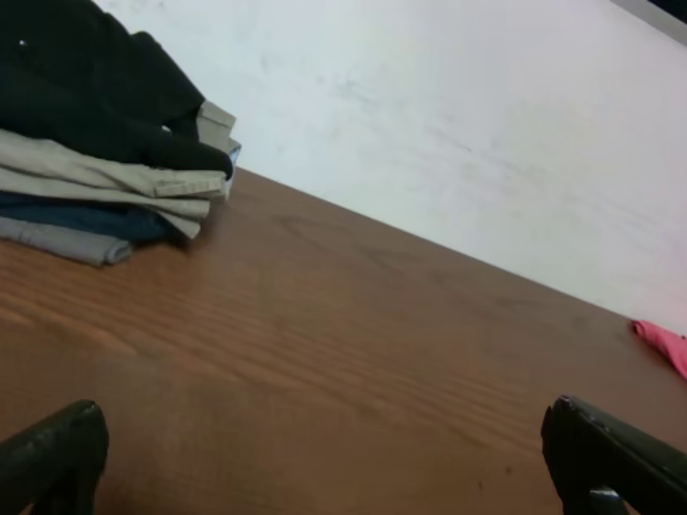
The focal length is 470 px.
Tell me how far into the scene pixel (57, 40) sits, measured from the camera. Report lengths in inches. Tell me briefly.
The camera sees pixel (57, 40) at a depth of 13.6 inches.
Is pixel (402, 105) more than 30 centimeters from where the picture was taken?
Yes.
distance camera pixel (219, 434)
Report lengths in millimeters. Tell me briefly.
From the viewpoint of this photo, pixel (219, 434) is 274 millimeters away.
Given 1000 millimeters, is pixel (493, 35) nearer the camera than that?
Yes.
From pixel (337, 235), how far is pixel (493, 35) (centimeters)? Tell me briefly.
The vector from pixel (337, 235) to pixel (493, 35) has a length of 28.9 centimeters.
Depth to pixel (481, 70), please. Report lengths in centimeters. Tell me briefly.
Measured from the camera, pixel (481, 70) is 55.1 centimeters away.
